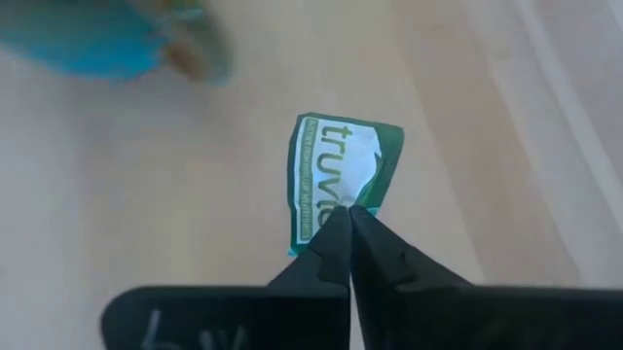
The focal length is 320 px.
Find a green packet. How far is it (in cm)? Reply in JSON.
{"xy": [345, 149], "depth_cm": 11.6}
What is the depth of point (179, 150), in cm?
16.5
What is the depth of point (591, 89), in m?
0.187
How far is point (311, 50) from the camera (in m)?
0.183
